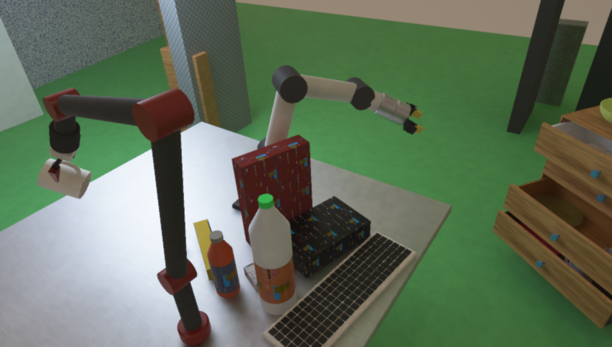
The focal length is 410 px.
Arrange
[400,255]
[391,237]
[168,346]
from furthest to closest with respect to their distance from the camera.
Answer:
[391,237] → [400,255] → [168,346]

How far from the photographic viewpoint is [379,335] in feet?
5.198

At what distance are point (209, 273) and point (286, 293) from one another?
230 mm

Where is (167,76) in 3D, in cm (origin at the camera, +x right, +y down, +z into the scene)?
(-90.4, -63.5, 269.0)

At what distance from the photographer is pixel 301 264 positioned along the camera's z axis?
1038mm

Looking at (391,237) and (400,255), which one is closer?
(400,255)

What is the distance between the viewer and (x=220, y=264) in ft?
3.101

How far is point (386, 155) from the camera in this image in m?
2.633

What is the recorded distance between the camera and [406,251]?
1.087m

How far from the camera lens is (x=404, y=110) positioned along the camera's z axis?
125.9 centimetres

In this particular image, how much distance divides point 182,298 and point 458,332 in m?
1.171

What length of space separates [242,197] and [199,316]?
303mm

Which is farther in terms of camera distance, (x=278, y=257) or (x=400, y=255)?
(x=400, y=255)

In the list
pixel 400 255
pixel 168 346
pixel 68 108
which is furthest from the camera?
pixel 400 255

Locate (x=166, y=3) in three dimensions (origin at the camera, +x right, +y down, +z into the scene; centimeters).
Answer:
(-77.9, -94.4, 229.2)

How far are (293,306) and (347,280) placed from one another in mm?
151

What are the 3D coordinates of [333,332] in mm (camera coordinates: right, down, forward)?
(59, 348, 902)

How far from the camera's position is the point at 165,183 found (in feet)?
1.991

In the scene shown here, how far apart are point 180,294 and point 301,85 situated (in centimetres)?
57.8

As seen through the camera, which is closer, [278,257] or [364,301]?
[278,257]

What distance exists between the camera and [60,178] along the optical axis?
1.008 meters

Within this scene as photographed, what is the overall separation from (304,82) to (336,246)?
1.421 ft

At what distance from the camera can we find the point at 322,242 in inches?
41.83
